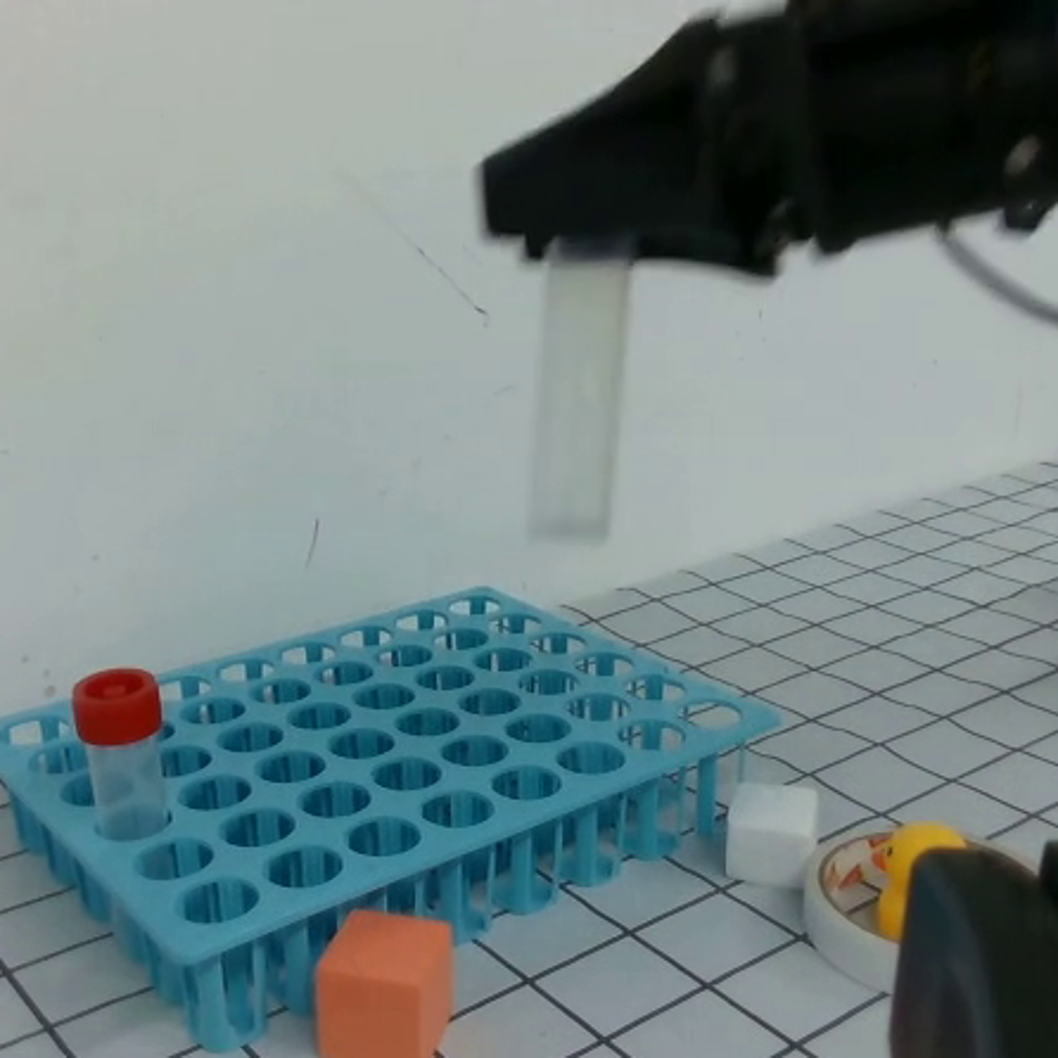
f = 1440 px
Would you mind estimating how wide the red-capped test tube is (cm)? 2.4 centimeters.
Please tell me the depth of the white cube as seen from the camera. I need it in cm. 58.9 centimeters.
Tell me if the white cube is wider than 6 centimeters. Nope.
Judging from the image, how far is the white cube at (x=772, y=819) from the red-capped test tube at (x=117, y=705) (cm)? 26.7 centimeters.
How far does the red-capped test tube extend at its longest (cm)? 5.9 centimeters.
